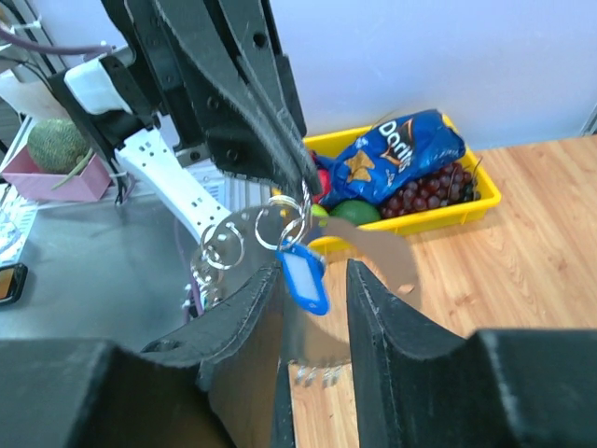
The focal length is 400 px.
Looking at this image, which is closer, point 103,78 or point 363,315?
point 363,315

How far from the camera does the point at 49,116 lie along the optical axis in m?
0.835

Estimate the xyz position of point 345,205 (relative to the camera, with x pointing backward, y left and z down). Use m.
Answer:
(-0.672, -0.080, -0.031)

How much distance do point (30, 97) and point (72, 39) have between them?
0.288 m

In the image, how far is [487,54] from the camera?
2.319ft

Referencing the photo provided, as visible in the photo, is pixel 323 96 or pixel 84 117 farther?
pixel 323 96

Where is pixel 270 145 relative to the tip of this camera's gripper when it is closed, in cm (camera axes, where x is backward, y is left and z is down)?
(-2.5, 1.3, -5.1)

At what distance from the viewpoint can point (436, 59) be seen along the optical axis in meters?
0.706

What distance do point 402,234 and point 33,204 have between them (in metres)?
0.729

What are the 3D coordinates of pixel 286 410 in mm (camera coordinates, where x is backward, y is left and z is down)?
(-542, 15, 252)

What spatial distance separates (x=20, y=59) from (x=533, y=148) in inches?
36.08

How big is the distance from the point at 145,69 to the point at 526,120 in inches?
31.72

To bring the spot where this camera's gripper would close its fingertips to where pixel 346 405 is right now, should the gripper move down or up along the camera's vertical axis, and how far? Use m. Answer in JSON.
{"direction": "down", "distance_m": 0.228}

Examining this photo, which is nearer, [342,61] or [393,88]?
[342,61]

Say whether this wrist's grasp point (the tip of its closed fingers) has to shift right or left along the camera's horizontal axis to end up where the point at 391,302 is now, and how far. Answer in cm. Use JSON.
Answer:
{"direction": "right", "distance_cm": 2.2}

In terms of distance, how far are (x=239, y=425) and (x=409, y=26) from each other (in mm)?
718

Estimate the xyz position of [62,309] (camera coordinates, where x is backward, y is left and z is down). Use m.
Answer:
(-0.670, 0.385, 0.140)

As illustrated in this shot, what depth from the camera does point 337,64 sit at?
0.701m

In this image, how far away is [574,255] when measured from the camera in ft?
2.106

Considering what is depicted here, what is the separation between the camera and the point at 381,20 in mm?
646

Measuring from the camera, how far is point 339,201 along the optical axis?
27.03 inches

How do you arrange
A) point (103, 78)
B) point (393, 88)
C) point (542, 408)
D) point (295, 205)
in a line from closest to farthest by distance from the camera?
point (542, 408)
point (295, 205)
point (103, 78)
point (393, 88)

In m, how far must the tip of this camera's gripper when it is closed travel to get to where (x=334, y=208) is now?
0.546

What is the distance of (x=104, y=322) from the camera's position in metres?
0.648

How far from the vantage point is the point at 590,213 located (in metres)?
0.689

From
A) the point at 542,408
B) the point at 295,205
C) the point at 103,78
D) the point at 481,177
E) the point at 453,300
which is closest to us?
the point at 542,408

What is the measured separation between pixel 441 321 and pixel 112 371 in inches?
24.46
